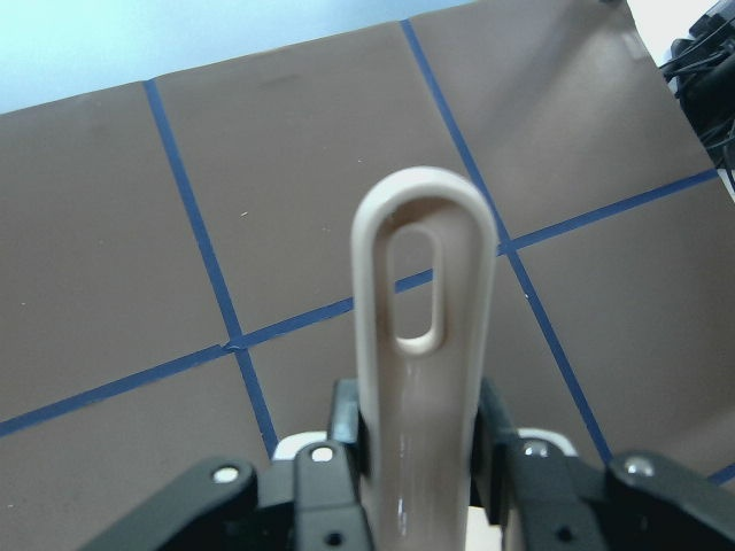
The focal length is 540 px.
Point (314,207) lies at roughly 445 millimetres from the camera.
Measured from the camera, point (281,80) is 472 millimetres away.
Point (194,210) sits 430 millimetres from the camera.
Between point (114,284) and point (424,470), the lens is nearest to point (424,470).
